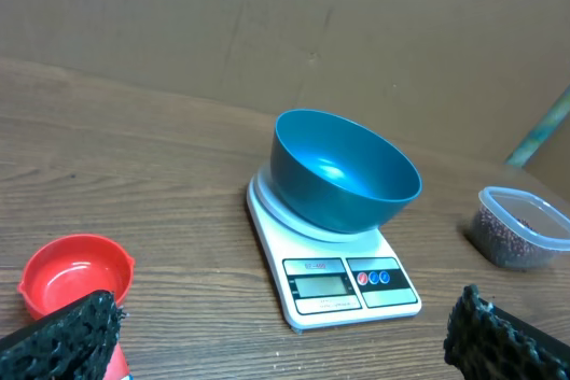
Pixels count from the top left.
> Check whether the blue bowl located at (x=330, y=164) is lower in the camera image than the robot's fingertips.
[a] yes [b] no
b
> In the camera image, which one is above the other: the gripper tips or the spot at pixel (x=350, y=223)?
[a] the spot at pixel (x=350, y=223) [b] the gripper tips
a
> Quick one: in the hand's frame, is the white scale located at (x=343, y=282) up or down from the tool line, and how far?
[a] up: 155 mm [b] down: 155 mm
b
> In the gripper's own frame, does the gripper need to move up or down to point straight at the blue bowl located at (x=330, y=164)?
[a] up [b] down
b
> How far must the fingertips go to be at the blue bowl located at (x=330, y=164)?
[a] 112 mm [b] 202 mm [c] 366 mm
c
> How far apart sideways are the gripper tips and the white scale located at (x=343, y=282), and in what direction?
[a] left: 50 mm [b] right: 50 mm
b
